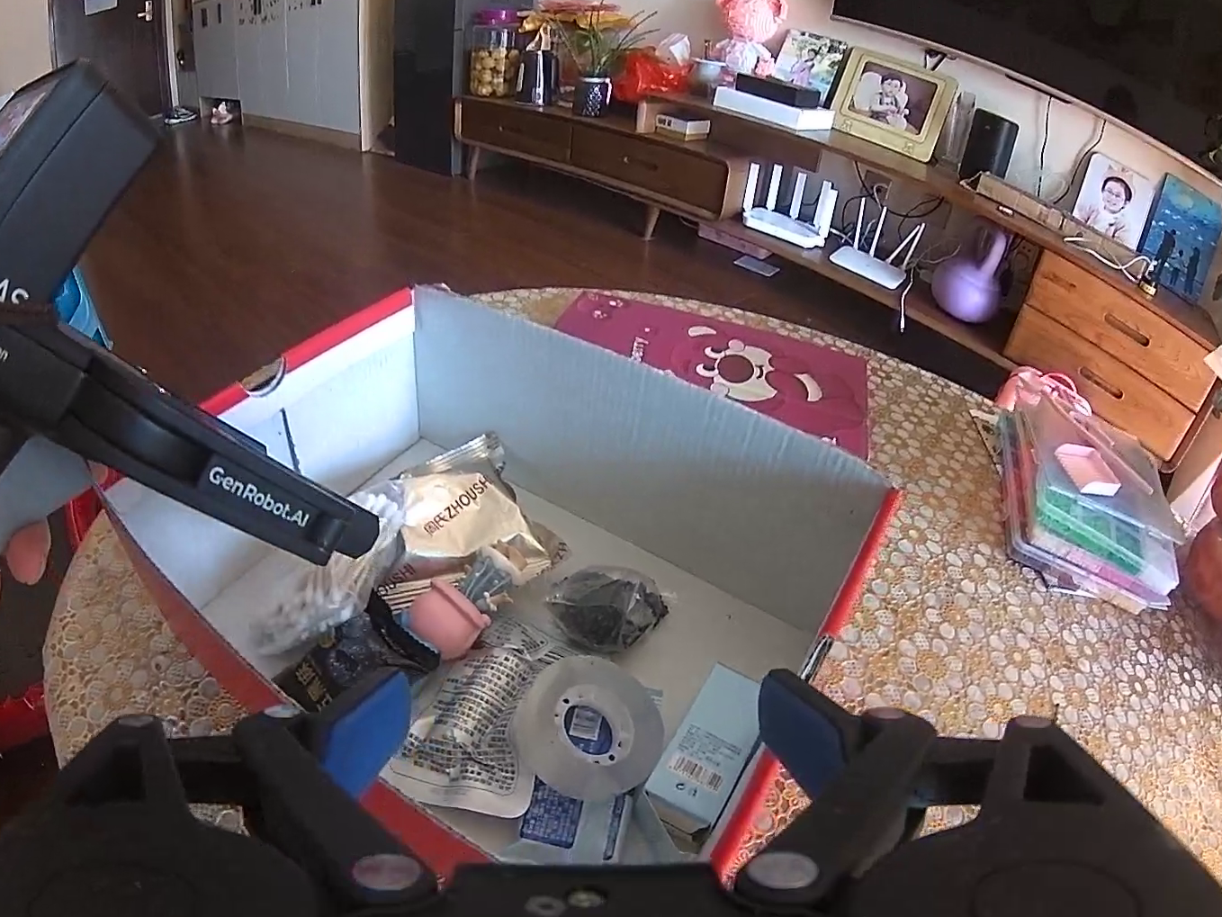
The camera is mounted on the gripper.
required jaw opening for the tape roll at (589, 730)	2.3 in
